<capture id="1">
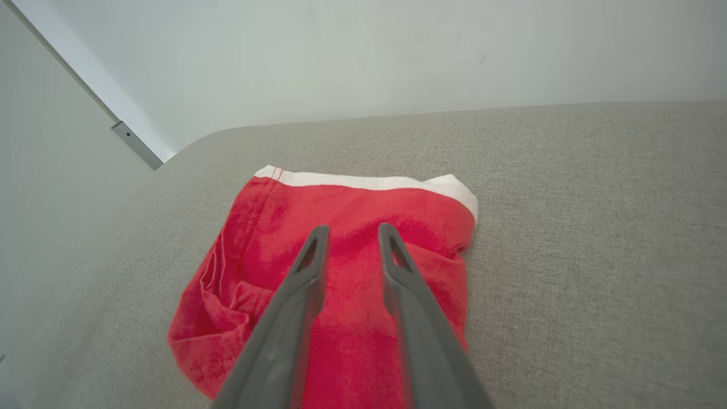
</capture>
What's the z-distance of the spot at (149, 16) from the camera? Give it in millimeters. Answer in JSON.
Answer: {"estimate_mm": 649}
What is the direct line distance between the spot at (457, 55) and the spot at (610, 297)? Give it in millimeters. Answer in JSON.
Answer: {"estimate_mm": 419}
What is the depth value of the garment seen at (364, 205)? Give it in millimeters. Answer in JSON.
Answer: {"estimate_mm": 188}
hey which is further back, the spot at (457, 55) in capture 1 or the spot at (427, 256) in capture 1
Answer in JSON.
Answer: {"estimate": "spot at (457, 55) in capture 1"}
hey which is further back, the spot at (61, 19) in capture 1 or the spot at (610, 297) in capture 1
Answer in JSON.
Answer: {"estimate": "spot at (61, 19) in capture 1"}
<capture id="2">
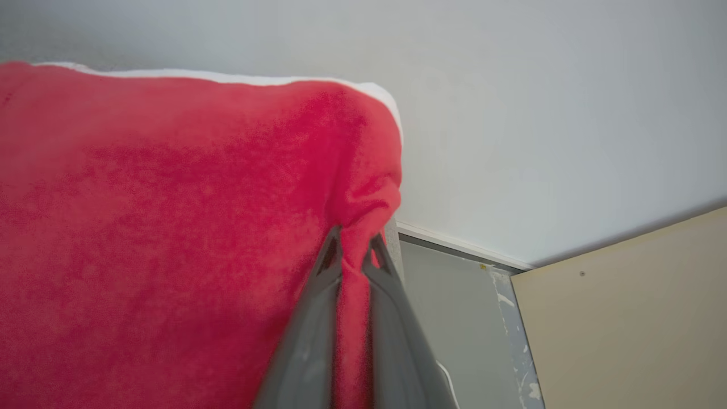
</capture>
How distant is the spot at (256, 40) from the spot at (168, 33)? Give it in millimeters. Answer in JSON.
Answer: {"estimate_mm": 96}
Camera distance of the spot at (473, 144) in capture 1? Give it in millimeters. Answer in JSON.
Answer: {"estimate_mm": 277}
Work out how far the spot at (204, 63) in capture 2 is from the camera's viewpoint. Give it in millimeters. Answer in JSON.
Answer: {"estimate_mm": 331}
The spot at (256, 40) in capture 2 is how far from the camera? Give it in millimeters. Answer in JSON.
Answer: {"estimate_mm": 306}
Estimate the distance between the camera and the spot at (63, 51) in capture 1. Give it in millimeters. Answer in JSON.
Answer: {"estimate_mm": 797}
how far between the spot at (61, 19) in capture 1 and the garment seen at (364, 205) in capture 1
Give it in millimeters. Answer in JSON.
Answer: {"estimate_mm": 1290}
